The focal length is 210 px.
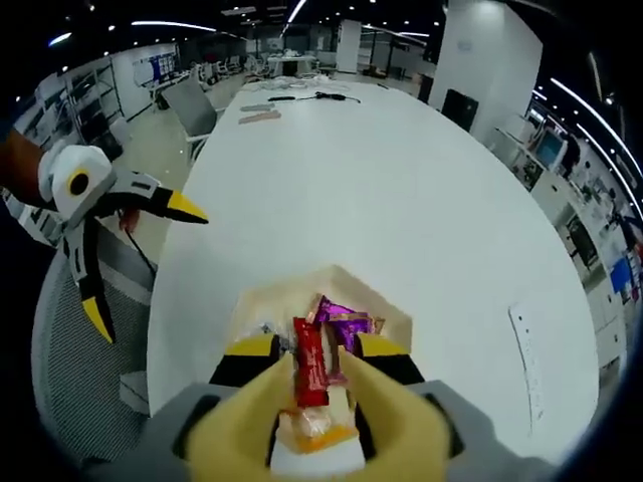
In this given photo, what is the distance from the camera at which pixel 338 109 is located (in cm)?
70.1

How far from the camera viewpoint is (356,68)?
429.9 centimetres

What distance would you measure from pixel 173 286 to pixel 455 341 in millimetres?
409

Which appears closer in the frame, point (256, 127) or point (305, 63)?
point (256, 127)

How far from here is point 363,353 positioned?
8.6cm

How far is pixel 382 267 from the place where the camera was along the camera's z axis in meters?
0.29

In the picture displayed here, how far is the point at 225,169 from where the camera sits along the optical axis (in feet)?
1.38

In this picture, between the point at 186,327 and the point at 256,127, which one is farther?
the point at 256,127

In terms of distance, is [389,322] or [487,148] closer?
[389,322]

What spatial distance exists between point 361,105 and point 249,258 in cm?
84.0

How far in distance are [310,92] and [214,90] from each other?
16.765 feet

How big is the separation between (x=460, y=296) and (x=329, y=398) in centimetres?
24.2

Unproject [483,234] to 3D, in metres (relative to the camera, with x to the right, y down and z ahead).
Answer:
(0.353, -0.019, 0.350)

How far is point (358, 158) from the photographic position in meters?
0.47

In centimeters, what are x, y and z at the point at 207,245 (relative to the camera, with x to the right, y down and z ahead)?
(-17.2, 0.3, 29.8)

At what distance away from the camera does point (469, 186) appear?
45.7cm

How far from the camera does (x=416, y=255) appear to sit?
1.014 ft

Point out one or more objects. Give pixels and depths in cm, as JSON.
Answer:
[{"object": "red snack bar", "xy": [309, 362], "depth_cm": 18.8}, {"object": "tray", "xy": [269, 297], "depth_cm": 24.2}]
